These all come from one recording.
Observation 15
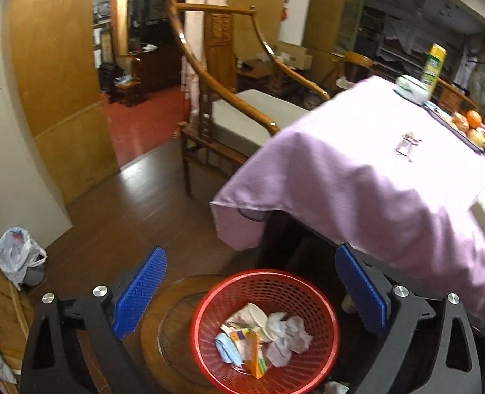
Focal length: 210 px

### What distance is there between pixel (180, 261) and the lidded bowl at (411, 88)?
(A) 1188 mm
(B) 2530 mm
(A)

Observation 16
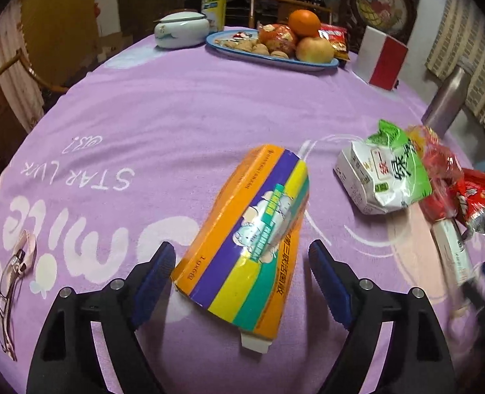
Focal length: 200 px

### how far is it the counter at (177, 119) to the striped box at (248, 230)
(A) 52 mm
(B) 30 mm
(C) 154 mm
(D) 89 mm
(C)

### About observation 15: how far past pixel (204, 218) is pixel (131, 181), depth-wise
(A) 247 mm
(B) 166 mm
(B)

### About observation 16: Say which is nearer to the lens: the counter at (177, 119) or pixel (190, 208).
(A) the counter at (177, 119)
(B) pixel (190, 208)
(B)

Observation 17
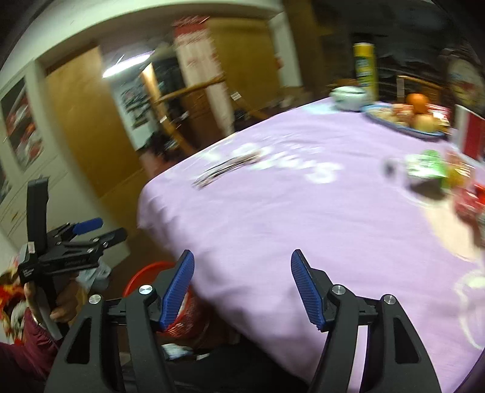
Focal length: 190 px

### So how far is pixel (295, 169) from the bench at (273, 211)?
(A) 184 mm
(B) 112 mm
(B)

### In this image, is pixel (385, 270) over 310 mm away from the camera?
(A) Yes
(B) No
(B)

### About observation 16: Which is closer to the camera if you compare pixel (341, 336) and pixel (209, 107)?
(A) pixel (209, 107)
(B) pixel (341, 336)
(B)

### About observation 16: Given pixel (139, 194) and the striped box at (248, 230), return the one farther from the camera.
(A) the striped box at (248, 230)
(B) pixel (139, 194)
(B)

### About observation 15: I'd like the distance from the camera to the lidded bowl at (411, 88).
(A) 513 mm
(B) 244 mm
(A)

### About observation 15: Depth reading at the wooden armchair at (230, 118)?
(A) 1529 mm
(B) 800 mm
(B)

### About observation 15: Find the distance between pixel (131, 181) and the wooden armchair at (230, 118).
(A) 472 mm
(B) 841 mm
(B)

